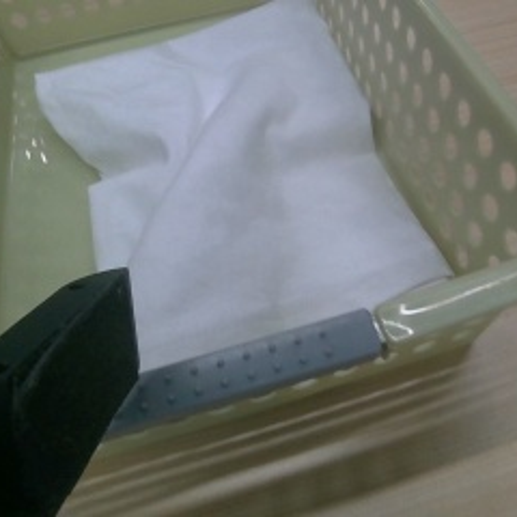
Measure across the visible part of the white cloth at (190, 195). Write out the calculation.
Actual span: about 13.9 cm
Edges: (93, 231), (370, 131)
Span in the image = sqrt((370 - 93)^2 + (231 - 131)^2) = 294 px
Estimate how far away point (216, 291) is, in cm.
16.7
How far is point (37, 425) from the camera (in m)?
0.063
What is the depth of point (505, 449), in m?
0.171
